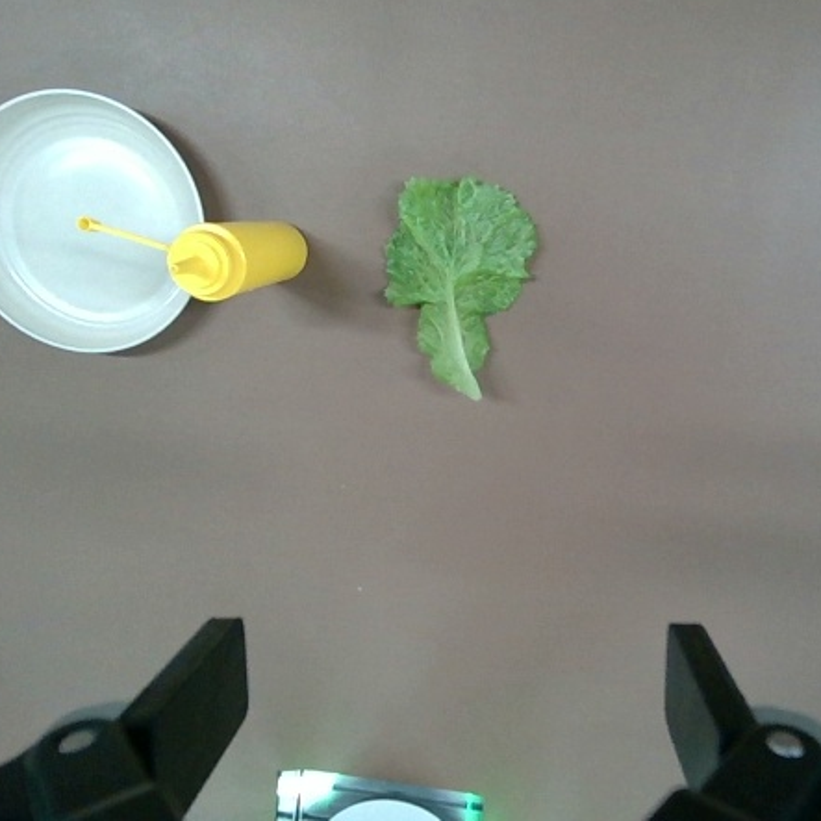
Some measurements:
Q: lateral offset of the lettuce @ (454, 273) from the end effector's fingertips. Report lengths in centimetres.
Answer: 2.9 left
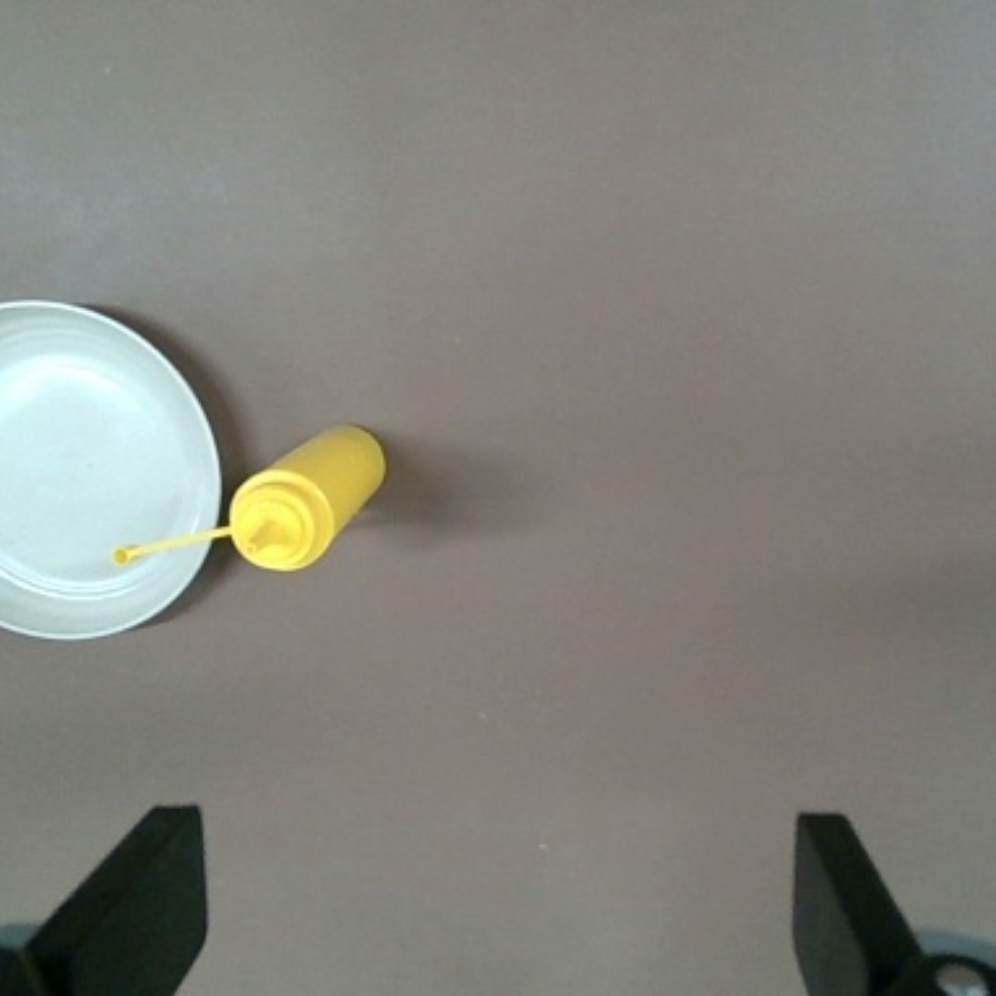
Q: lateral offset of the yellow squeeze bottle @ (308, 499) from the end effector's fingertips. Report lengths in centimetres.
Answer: 10.7 left
